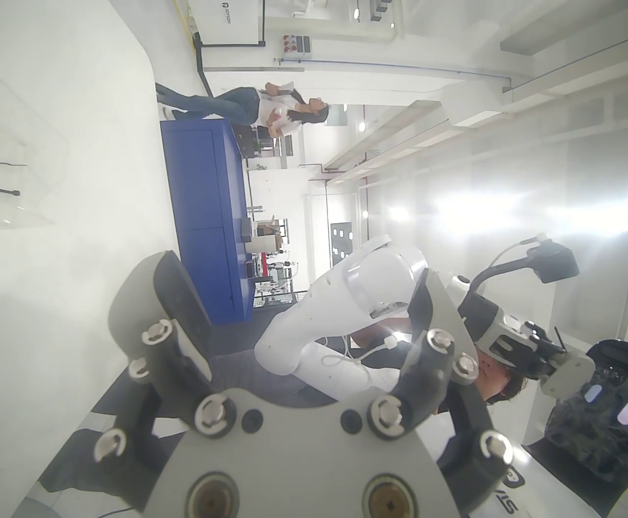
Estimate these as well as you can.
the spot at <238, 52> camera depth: 368.0 centimeters
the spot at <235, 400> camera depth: 6.3 centimeters
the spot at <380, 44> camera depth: 383.0 centimeters
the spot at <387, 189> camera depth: 683.8 centimeters
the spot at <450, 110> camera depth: 421.8 centimeters
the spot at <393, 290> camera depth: 30.8 centimeters
